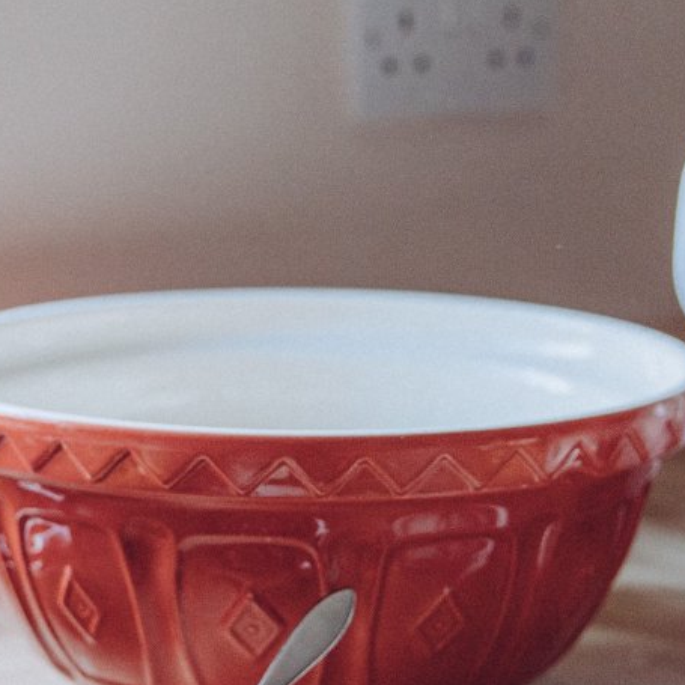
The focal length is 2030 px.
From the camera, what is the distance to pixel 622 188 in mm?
1415

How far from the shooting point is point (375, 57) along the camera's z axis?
4.17ft

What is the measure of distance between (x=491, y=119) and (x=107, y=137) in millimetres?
287

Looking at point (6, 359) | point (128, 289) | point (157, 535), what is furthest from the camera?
point (128, 289)

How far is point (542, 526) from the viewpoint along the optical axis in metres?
0.82

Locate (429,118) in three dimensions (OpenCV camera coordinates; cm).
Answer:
(6, -14, 131)

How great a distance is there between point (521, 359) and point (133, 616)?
0.29m

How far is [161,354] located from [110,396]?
0.04 m

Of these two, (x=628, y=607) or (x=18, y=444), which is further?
(x=628, y=607)

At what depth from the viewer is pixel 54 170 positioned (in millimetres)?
1150

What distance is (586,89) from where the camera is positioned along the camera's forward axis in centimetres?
138

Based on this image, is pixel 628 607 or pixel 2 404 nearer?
pixel 2 404

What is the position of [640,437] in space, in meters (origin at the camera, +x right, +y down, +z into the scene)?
(0.12, 0.04, 0.84)

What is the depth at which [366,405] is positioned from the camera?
105cm

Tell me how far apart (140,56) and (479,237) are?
0.28 m

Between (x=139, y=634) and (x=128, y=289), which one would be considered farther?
(x=128, y=289)

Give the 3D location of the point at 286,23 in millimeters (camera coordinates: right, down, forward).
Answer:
(-34, -193, 1234)

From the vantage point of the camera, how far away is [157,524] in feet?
2.62

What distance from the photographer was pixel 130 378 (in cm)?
103

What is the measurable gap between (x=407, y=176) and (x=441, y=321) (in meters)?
0.26

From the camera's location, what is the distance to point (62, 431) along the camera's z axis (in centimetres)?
79

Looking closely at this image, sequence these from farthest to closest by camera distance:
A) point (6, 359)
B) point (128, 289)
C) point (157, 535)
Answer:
point (128, 289) > point (6, 359) > point (157, 535)

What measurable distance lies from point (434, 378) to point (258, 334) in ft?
0.31
